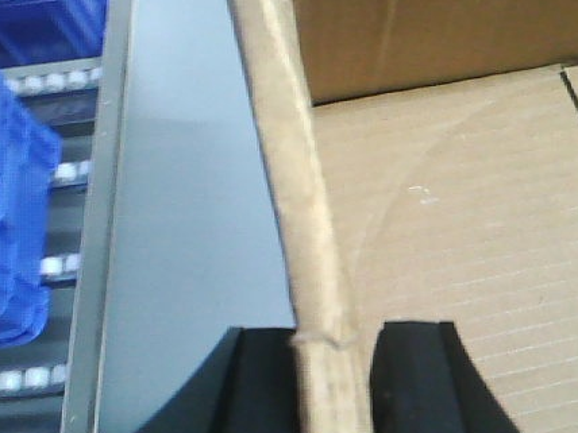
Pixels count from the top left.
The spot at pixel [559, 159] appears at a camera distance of 319 millimeters.
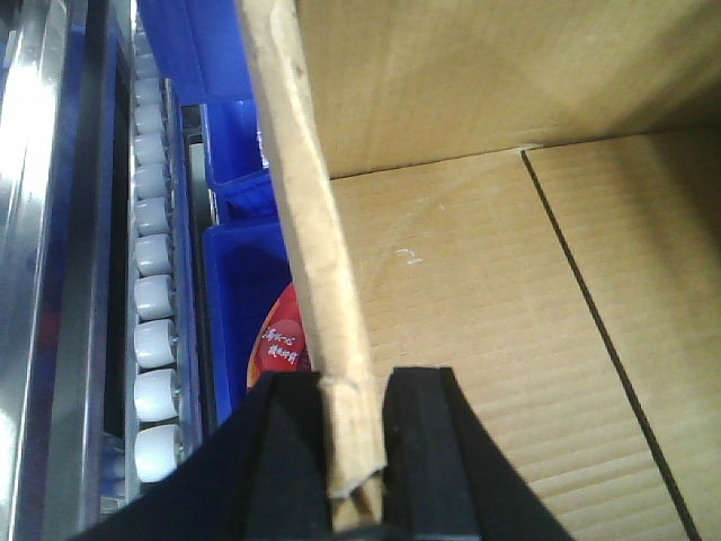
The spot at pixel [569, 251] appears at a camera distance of 324 millimeters.
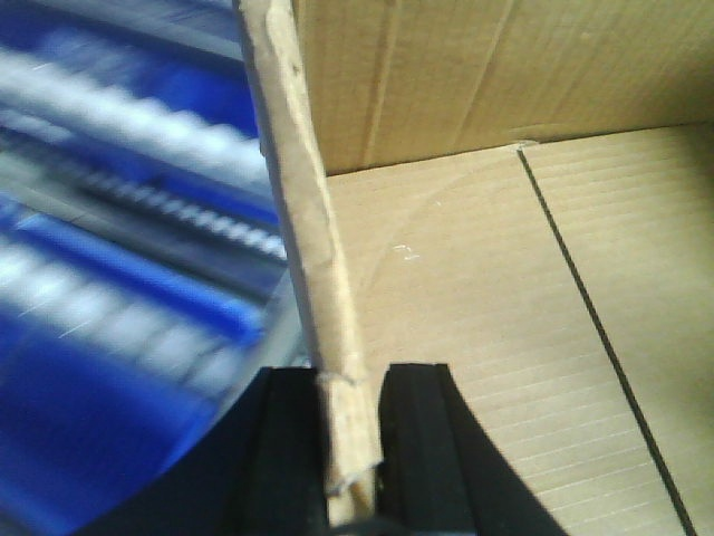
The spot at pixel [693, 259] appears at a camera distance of 321 millimeters.
